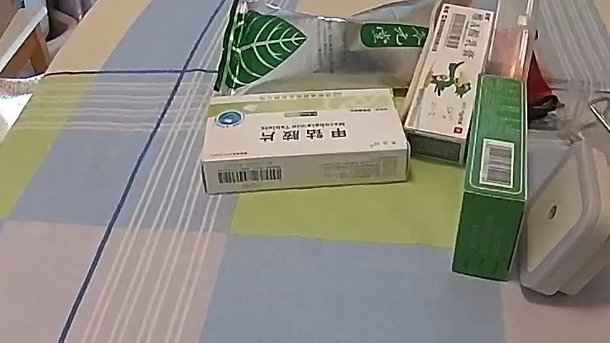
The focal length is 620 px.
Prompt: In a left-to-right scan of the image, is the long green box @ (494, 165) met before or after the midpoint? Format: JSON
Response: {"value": "after"}

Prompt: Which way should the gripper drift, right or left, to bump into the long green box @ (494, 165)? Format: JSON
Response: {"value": "right"}

